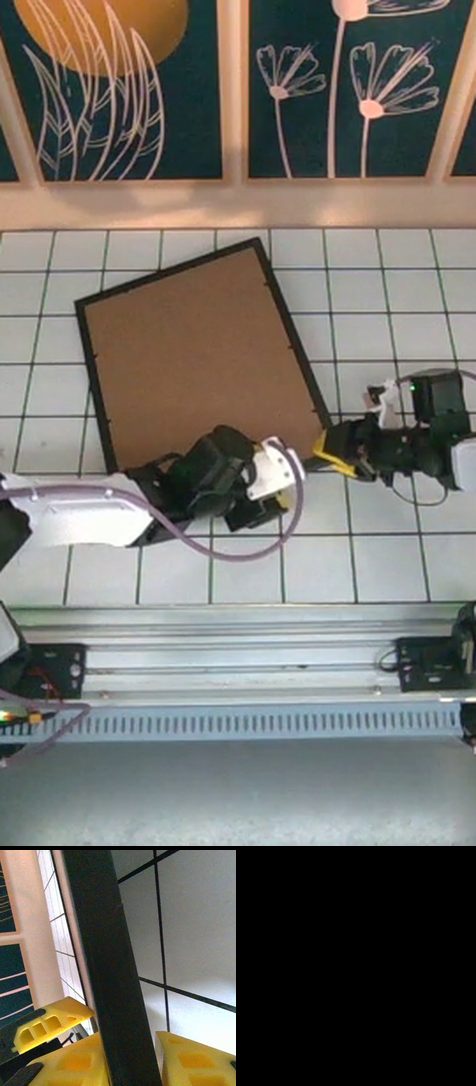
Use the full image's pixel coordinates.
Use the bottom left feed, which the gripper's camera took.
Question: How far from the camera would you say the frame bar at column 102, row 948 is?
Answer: about 60 millimetres

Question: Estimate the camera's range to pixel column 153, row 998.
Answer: about 185 millimetres

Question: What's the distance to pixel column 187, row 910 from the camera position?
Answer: about 125 millimetres

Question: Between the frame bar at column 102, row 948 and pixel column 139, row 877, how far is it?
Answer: about 131 millimetres

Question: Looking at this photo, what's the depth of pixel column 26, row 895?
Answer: about 711 millimetres

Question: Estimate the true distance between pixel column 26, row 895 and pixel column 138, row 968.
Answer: about 670 millimetres

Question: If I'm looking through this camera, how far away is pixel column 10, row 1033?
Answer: about 166 millimetres

